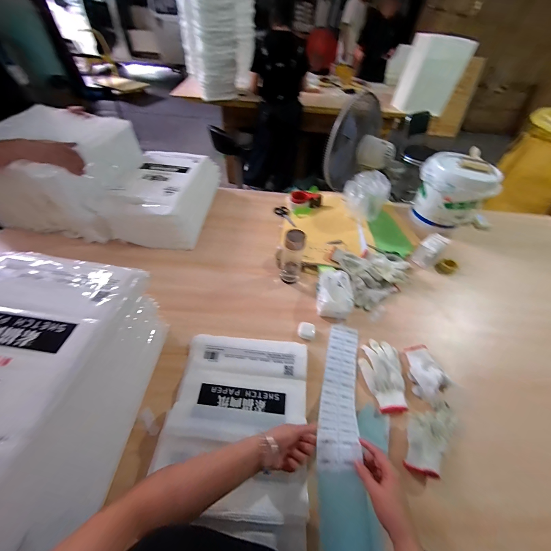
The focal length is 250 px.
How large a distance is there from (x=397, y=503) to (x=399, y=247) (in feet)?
2.973

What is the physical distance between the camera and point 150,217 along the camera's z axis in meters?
0.885

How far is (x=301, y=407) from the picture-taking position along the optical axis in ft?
1.896

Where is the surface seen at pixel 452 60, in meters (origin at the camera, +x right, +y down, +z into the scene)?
(1.306, -1.590, 1.825)

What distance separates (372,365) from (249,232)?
64.2 cm

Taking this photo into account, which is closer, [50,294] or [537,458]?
[50,294]

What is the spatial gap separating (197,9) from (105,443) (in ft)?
8.215

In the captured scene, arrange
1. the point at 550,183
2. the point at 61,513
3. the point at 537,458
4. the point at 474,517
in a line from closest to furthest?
the point at 61,513, the point at 474,517, the point at 537,458, the point at 550,183

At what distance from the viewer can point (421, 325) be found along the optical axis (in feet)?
2.519

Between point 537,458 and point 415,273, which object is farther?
point 415,273

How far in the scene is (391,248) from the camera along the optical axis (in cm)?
107.8

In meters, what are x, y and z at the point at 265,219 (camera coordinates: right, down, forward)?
(-0.042, -0.237, 1.053)

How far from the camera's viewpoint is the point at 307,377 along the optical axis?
640 millimetres

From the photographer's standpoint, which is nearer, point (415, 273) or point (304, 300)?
point (304, 300)

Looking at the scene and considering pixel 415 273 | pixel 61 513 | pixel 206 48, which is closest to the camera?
pixel 61 513

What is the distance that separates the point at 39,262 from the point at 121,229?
0.426 meters

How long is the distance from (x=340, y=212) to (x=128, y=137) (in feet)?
3.060

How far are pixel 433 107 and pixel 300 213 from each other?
74.97 inches

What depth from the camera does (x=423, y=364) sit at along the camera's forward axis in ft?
2.173

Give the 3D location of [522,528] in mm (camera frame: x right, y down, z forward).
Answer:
(482, 493, 481)

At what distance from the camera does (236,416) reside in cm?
55.6

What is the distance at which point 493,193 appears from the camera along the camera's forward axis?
0.913 m

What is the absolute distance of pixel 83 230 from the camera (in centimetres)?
90.0
